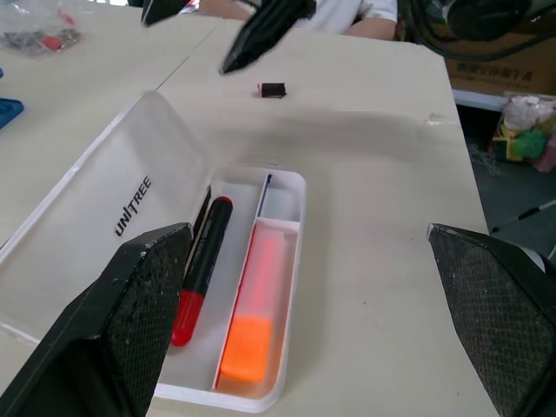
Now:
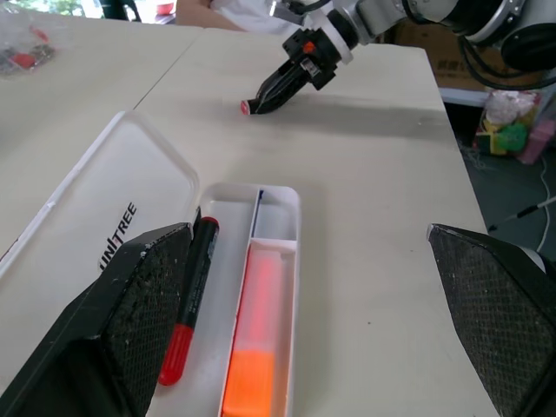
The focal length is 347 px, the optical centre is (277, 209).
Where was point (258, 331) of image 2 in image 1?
[258, 301]
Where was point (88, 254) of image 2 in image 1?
[104, 220]
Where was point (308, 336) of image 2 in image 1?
[305, 310]
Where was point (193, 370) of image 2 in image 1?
[195, 333]
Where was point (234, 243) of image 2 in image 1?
[241, 222]
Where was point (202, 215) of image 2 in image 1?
[214, 195]
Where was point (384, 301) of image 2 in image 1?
[379, 283]
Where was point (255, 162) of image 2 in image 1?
[266, 149]
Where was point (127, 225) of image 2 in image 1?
[141, 196]
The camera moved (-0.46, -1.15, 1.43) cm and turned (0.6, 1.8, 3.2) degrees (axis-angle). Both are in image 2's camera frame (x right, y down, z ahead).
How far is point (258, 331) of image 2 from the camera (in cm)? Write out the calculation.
Same point in image 1: (258, 301)
Lens distortion: small
With the camera's turn undone = (258, 301) rotated by (-0.6, -1.8, -3.2) degrees = (252, 306)
Shift in y = 306 - 331 = -25 px
Pixels from centre = 306 - 209 = 97 px
Depth = (focal length * move down - pixels from centre * move ahead) / shift = (347 * (-1.15) - 97 * 1.43) / (-25) = (-399.05 - 138.71) / (-25) = -537.76 / (-25) = 21.5 cm
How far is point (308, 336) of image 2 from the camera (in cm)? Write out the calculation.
Same point in image 1: (305, 310)
Lens distortion: small
With the camera's turn undone = (305, 310) rotated by (-0.6, -1.8, -3.2) degrees = (300, 312)
Shift in y = 312 - 336 = -24 px
Pixels from centre = 312 - 209 = 103 px
Depth = (focal length * move down - pixels from centre * move ahead) / shift = (347 * (-1.15) - 103 * 1.43) / (-24) = (-399.05 - 147.29) / (-24) = -546.34 / (-24) = 22.8 cm
